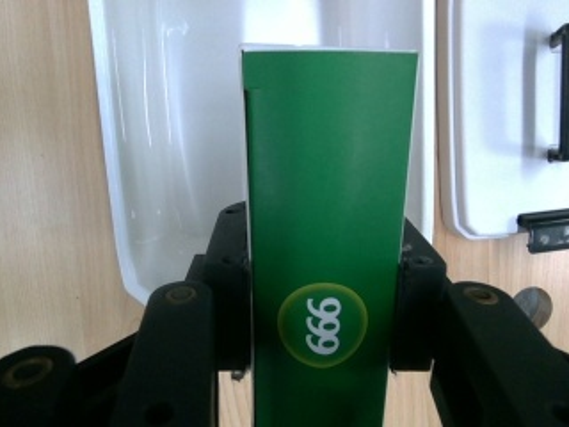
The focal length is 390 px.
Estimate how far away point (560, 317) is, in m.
0.40
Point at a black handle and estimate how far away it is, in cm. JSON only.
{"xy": [564, 36], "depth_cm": 30.2}
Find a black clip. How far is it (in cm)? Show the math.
Pixel: (560, 228)
Endpoints: (555, 210), (560, 250)
Size in pixels = sqrt((560 - 555)**2 + (250 - 210)**2) = 40 px
Real size ~ 3.6 cm
Distance = focal length * real size / size in pixels = 390 * 3.6 / 40 = 35.1 cm
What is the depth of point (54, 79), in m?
0.30
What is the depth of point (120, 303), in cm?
33.8
